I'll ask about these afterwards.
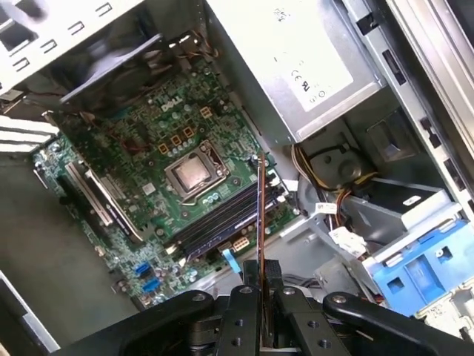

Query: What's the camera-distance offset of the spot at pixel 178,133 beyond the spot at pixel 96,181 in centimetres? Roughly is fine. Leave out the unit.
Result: 7
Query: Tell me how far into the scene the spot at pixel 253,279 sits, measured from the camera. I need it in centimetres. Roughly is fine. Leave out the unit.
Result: 14
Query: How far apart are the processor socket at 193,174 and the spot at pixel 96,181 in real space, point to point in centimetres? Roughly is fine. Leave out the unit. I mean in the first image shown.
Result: 11
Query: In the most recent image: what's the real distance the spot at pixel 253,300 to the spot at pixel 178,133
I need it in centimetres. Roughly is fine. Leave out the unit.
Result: 28
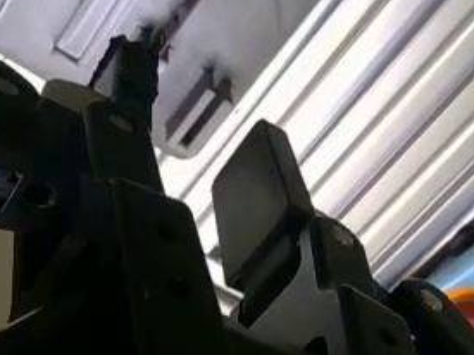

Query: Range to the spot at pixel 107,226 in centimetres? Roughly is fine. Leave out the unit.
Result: 9
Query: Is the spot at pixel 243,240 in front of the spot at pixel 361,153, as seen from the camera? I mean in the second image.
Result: yes
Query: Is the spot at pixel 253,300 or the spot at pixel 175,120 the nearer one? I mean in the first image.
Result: spot at pixel 253,300
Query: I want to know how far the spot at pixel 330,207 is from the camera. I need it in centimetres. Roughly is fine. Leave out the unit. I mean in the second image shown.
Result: 38
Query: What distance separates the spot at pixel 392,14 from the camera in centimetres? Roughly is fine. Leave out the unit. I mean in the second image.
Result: 33
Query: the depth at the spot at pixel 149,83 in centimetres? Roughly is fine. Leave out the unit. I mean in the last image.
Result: 14
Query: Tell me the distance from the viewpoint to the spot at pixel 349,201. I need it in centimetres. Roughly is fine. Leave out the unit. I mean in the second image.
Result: 38
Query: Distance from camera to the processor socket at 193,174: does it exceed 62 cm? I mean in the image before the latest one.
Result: no
